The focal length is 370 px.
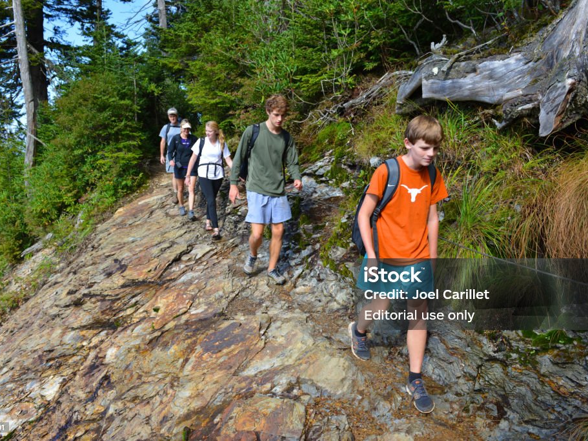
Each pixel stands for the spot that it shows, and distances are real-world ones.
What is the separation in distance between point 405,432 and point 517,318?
5.27 feet

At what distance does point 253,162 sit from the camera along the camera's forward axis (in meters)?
4.68

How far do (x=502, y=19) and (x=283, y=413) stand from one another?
6.37m

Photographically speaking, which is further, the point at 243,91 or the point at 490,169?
the point at 243,91

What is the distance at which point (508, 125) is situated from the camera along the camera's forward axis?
437 centimetres

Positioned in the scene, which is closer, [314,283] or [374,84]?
[314,283]

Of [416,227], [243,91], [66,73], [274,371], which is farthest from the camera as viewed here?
[66,73]

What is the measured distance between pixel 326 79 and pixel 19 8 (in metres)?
12.7

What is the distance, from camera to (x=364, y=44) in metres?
7.01

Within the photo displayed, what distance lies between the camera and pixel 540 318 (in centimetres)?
342

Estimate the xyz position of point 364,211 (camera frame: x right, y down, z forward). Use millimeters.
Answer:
(546, -70, 2847)

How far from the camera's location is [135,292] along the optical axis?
18.5ft

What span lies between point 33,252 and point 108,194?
268 centimetres

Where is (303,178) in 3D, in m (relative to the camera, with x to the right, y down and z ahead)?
(0.17, -0.74, 6.48)

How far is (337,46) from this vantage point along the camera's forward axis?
7304 mm

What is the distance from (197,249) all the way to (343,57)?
4.65 meters

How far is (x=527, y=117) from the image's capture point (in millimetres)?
4160

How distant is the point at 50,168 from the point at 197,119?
20.4 feet

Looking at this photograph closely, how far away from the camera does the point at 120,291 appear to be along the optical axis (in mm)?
5807

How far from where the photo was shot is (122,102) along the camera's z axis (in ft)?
36.4

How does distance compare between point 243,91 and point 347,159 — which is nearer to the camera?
point 347,159

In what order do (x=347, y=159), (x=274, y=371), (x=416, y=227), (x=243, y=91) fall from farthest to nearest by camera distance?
1. (x=243, y=91)
2. (x=347, y=159)
3. (x=274, y=371)
4. (x=416, y=227)

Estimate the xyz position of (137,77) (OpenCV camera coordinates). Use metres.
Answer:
(-5.48, -5.02, 12.83)
